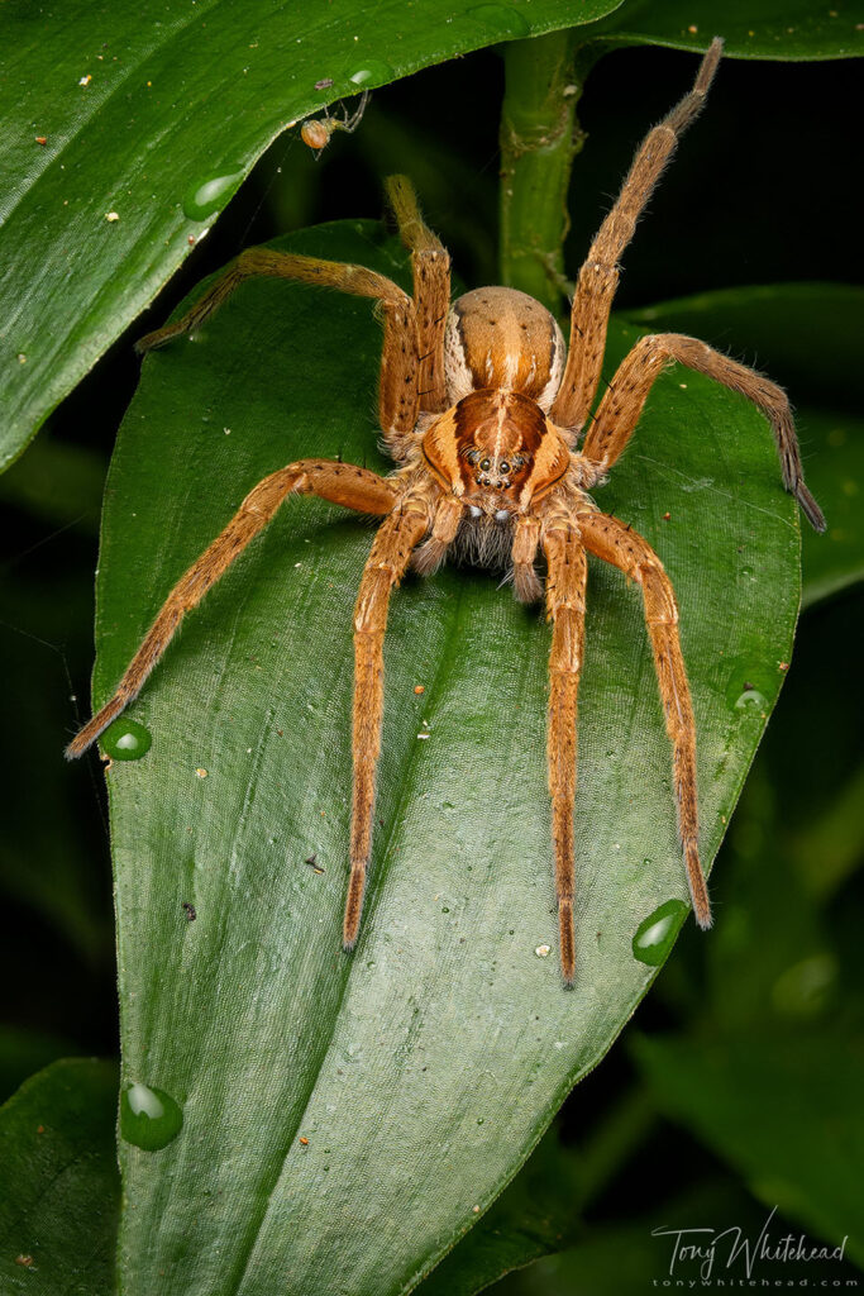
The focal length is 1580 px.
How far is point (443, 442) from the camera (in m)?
0.10
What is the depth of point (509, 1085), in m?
0.08
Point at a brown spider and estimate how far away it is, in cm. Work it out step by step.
Pixel: (488, 486)
Opposite edges: (353, 947), (715, 46)
Size in pixels = sqrt((715 - 353)^2 + (947 - 46)^2) = 971 px
Real size: about 6.2 cm
Depth = focal length * real size / size in pixels = 1580 * 6.2 / 971 = 10.1 cm
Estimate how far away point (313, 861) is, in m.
0.08
